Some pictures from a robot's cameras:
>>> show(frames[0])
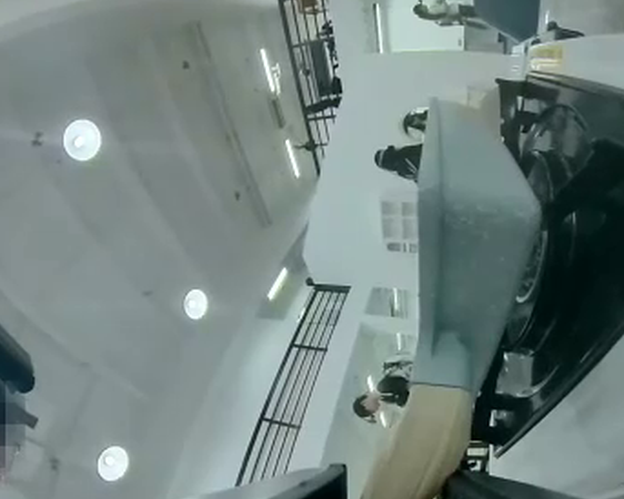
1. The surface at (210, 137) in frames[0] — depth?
5.77 meters
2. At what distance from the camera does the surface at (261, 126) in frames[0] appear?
6.84 meters
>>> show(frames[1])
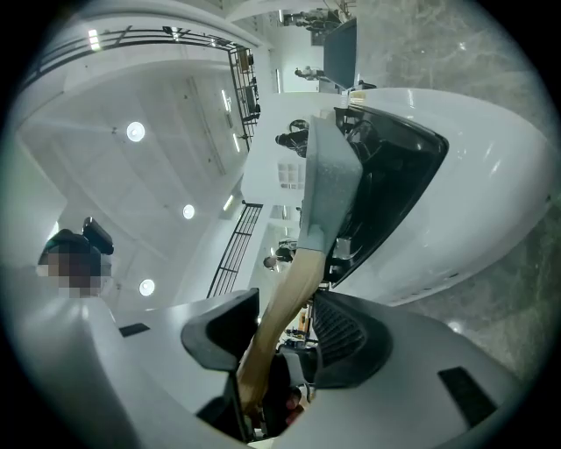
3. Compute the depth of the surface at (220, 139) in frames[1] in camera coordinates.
5.32 meters
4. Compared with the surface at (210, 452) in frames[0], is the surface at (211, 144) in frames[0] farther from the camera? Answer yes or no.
yes
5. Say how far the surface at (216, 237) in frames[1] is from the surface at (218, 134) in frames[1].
4.74 meters
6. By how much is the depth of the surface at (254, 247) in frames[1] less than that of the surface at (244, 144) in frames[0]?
2.35 meters
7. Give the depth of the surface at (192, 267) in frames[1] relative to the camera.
3.82 meters
